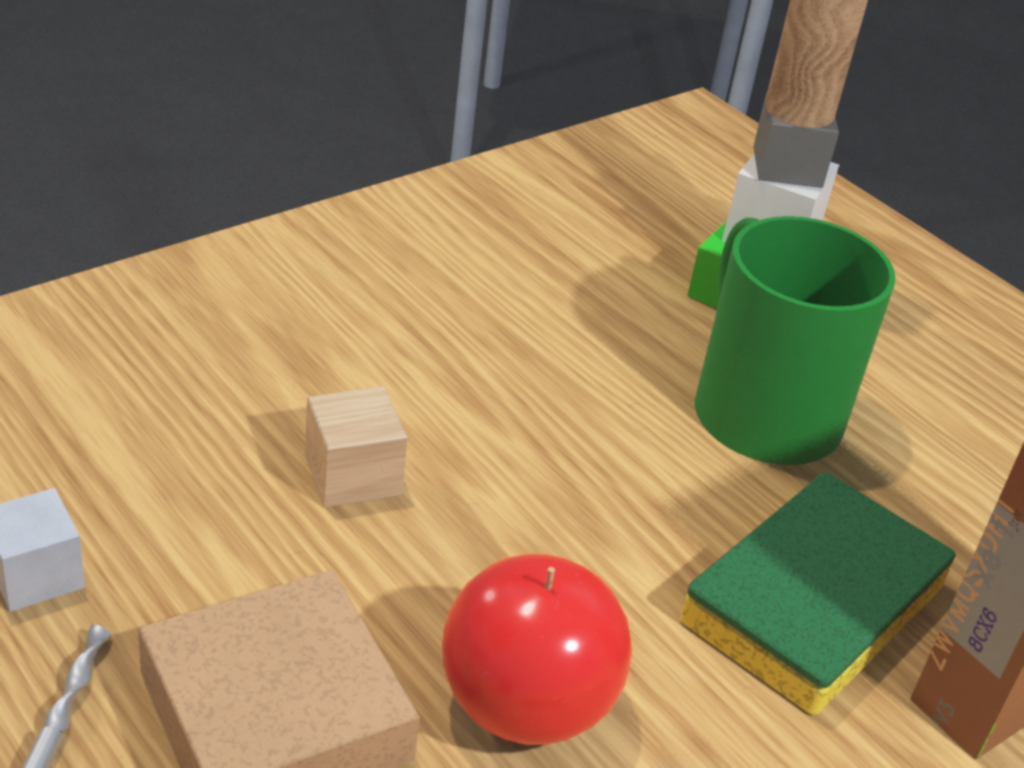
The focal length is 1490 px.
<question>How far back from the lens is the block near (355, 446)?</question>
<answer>67.4 centimeters.</answer>
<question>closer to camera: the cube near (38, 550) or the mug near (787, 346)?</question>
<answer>The cube.</answer>
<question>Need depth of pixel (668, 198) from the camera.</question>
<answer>94.3 centimeters.</answer>
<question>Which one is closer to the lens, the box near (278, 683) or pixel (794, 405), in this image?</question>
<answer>The box near (278, 683).</answer>
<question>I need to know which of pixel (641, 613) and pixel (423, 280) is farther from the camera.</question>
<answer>Pixel (423, 280).</answer>
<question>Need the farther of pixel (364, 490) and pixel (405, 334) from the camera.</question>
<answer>Pixel (405, 334).</answer>
